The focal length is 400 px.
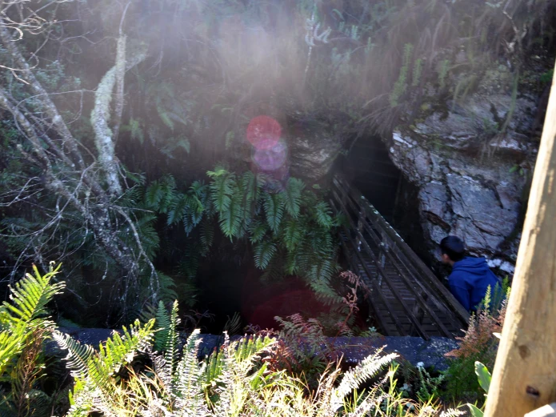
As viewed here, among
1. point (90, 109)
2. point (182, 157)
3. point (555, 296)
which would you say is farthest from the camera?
point (182, 157)

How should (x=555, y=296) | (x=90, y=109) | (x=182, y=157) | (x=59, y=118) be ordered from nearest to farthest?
(x=555, y=296), (x=59, y=118), (x=90, y=109), (x=182, y=157)

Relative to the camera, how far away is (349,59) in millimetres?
6019

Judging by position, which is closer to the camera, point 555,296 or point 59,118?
point 555,296

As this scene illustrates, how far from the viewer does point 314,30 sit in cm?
571

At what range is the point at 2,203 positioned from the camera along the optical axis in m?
4.00

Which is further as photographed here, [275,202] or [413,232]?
[413,232]

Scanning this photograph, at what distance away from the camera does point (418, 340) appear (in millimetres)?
3654

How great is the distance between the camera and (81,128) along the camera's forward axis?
4711 millimetres

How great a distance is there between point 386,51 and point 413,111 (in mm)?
1002

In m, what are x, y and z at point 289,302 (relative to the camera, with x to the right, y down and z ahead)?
(0.18, 1.49, 6.26)

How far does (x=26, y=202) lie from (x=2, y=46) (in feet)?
5.57

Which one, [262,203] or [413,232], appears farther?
[413,232]

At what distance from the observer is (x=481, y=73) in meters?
5.70

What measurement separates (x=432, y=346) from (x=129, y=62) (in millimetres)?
4623

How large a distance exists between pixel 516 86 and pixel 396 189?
2.94m

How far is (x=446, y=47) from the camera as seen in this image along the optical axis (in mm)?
5858

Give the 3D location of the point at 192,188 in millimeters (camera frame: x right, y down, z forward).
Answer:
(-1215, -284, 5605)

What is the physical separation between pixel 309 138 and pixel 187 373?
4685 mm

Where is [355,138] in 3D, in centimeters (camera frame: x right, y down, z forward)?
(127, -114, 653)

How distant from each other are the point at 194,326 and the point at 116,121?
2.43 meters

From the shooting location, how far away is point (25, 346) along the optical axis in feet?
7.95

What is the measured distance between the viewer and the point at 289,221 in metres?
5.73
